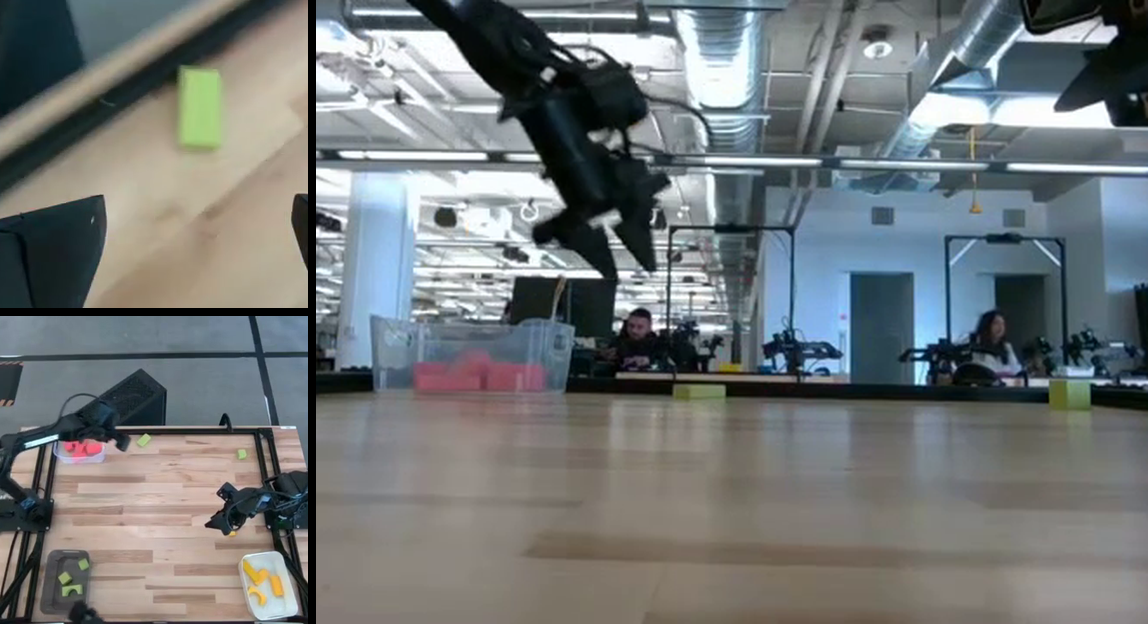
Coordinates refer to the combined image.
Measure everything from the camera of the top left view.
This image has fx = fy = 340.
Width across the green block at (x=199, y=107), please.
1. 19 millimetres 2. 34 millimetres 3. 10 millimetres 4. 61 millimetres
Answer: 2
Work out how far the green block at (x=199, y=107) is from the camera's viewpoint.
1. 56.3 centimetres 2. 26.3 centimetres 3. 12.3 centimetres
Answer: 2
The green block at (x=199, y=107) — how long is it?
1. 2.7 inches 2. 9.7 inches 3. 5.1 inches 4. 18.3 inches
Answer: 1
